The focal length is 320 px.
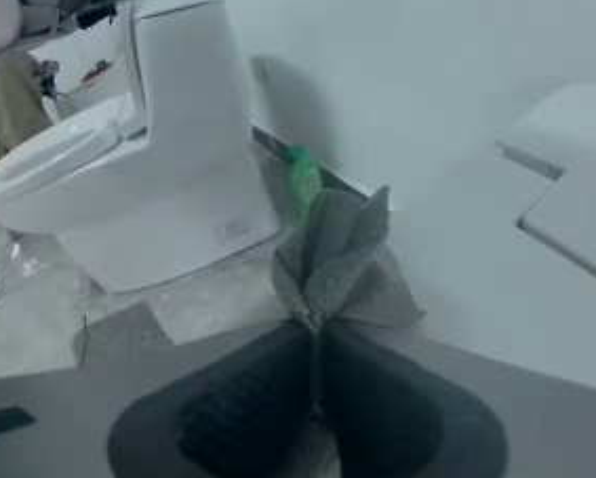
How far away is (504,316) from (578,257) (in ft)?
0.15

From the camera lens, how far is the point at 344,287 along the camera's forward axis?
0.12 m

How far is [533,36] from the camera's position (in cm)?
27.0

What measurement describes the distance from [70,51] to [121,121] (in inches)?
69.31

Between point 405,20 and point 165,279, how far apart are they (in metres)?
0.85

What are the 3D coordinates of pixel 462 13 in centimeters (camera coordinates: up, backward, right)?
(29.6, -32.8, 22.6)

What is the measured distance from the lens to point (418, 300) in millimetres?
131

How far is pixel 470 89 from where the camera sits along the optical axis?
398 millimetres

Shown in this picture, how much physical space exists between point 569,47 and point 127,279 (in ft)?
3.44

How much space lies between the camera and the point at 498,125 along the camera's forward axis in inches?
15.63

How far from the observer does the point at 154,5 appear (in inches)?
17.92

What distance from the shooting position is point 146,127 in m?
0.60

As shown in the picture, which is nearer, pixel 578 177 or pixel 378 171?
pixel 578 177

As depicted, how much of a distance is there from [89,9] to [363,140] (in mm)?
665

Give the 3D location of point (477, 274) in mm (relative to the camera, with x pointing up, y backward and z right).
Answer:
(-18, -129, 76)

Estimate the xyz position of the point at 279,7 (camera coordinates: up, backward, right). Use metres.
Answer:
(0.576, -0.662, -0.055)

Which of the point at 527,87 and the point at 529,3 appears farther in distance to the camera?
the point at 527,87

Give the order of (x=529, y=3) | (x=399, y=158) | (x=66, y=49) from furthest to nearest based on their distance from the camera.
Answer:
1. (x=66, y=49)
2. (x=399, y=158)
3. (x=529, y=3)

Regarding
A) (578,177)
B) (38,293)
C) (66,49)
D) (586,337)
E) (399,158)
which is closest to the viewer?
(586,337)

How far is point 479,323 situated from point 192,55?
2.008 ft

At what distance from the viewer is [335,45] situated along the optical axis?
0.58 metres

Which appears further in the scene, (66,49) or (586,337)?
(66,49)

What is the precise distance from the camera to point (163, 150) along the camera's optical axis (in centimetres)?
61.8
